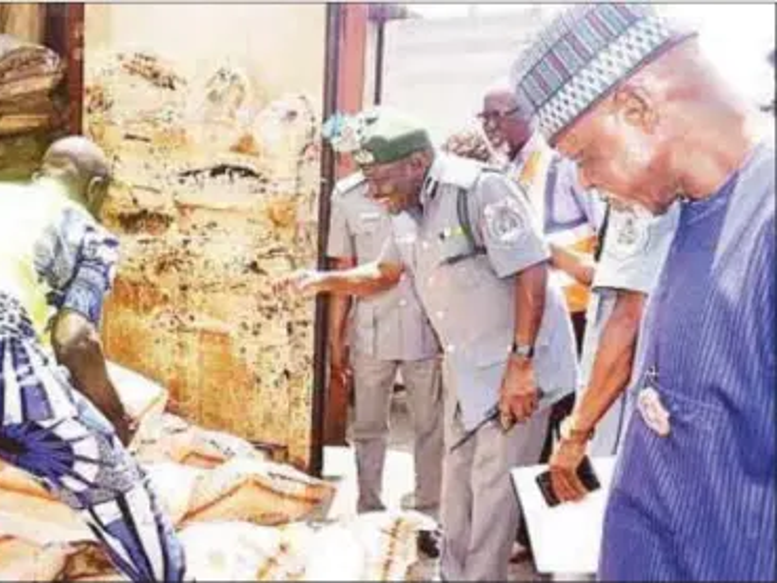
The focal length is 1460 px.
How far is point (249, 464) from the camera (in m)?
4.779
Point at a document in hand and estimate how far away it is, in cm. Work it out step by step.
Pixel: (563, 520)
Edge pixels: (546, 466), (569, 571)
Size in the image = sqrt((569 - 546)**2 + (571 - 466)**2) = 107 px
Actual size ~ 31.2 cm
Distance = focal length * actual size / size in the image = 1460 * 31.2 / 107 = 425.7 cm
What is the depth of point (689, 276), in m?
3.524
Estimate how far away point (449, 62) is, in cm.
437.4
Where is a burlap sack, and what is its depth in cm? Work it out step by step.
Pixel: (255, 493)
Edge pixels: (190, 497), (333, 491)
Size in the image = sqrt((333 - 190)**2 + (497 - 491)**2) = 143 px
Actual size ~ 46.5 cm
Distance = focal length * actual size / size in the image = 1460 * 46.5 / 143 = 474.8 cm
